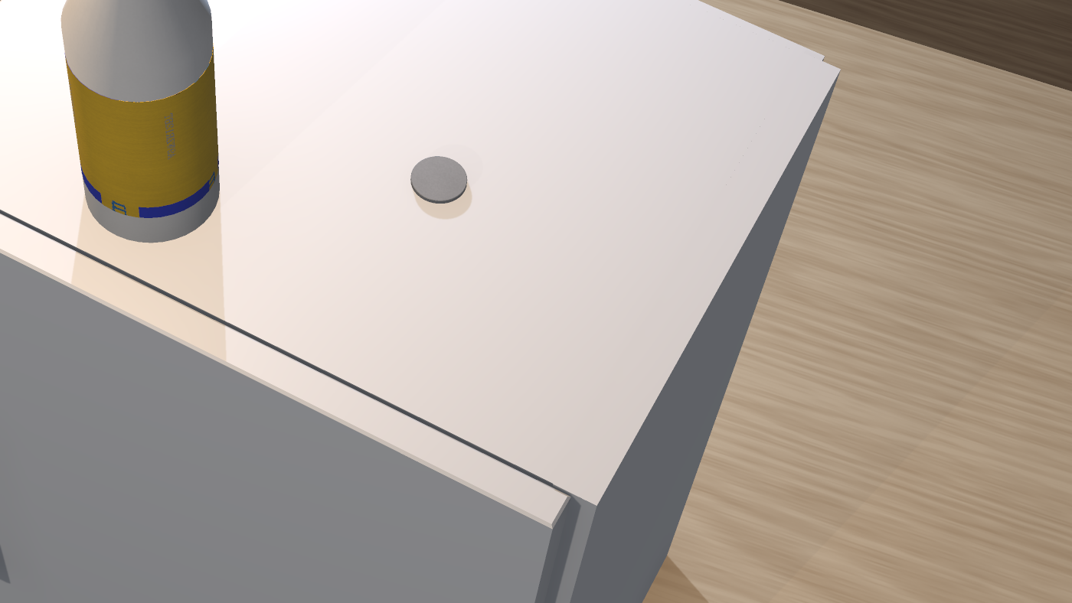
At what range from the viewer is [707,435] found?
1000mm

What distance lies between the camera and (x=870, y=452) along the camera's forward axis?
118.1 centimetres

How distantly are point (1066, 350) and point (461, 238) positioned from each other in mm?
646

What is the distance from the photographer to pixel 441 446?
659mm

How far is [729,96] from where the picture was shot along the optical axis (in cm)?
76.0

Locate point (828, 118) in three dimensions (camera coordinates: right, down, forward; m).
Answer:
(0.199, -0.124, 1.326)

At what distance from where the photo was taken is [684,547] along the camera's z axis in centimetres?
113.1

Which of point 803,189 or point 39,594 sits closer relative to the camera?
point 39,594

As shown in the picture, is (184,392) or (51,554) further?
(51,554)

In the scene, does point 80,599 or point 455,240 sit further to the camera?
point 80,599

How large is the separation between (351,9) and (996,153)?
68.1cm

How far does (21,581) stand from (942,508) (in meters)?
0.54

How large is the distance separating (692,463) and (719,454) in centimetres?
18.6

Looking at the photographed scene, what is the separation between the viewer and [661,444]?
0.77 metres

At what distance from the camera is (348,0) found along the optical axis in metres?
0.77

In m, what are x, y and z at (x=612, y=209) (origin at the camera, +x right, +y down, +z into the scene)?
(0.028, -0.034, 0.723)

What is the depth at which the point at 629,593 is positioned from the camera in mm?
982
